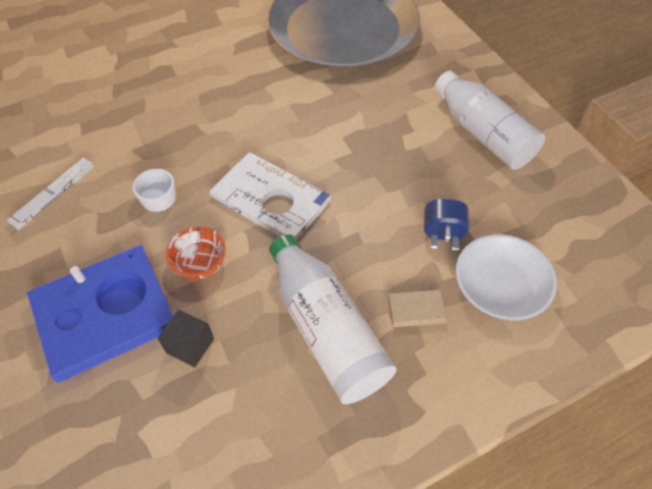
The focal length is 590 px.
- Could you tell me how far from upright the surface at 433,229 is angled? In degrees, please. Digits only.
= 1
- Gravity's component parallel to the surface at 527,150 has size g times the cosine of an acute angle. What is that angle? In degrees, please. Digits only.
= 1
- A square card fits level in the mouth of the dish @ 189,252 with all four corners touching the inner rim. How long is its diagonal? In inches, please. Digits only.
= 2.1
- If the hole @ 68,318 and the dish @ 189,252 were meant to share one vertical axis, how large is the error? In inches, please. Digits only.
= 5.3
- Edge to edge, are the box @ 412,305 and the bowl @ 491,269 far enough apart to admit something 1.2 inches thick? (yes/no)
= No.
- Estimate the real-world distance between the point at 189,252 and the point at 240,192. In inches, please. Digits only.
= 3.5
